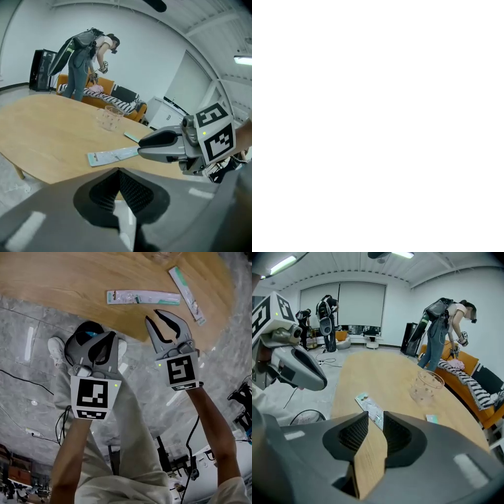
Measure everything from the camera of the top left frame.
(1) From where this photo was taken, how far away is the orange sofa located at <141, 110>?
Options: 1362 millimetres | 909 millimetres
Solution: 1362 millimetres
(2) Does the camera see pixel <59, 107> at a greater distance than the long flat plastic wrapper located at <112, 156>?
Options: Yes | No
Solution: Yes
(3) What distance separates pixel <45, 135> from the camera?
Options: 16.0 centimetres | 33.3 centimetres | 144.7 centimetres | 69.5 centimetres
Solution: 16.0 centimetres
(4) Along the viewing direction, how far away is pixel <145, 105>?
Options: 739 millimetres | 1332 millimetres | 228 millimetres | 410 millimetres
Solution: 1332 millimetres
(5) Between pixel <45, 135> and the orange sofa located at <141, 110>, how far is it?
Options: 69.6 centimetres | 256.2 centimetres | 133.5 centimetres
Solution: 133.5 centimetres
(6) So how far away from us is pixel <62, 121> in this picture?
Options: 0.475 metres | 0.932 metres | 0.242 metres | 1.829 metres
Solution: 0.242 metres
